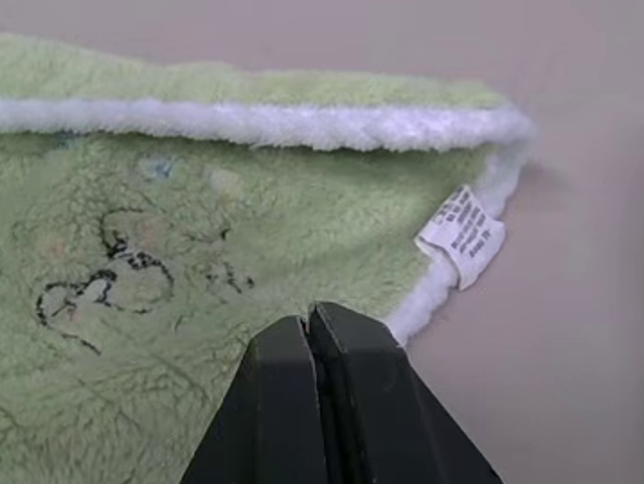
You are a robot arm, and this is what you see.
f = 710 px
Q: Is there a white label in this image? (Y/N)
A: Y
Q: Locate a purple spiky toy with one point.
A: I can't find the purple spiky toy in this picture.
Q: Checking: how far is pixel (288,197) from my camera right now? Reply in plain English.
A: About 17 cm from the camera.
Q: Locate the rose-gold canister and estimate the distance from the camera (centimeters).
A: No rose-gold canister in view, so I can't say.
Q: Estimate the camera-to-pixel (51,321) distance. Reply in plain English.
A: It's roughly 14 cm from the lens.
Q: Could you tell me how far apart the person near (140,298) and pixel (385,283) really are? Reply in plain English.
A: The camera can't see the person from here.
